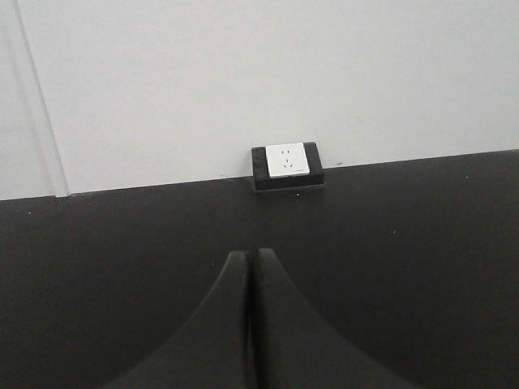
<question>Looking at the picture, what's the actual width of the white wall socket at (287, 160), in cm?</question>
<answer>Best guess: 8.6 cm.</answer>
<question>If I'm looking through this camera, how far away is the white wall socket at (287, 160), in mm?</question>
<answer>The camera is 856 mm from the white wall socket at (287, 160).</answer>
